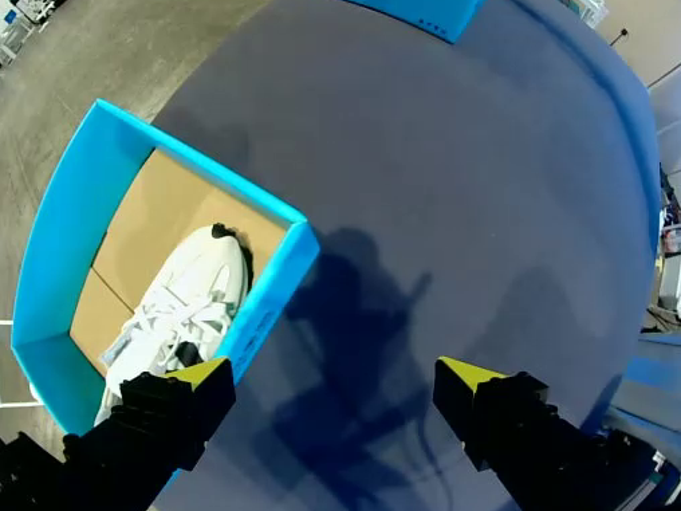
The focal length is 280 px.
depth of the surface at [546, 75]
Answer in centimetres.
35.7
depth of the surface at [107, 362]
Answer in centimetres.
19.9
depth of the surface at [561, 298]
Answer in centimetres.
32.4
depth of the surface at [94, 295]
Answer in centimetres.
30.9
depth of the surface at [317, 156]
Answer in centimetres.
33.5
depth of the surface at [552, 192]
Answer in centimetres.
33.6
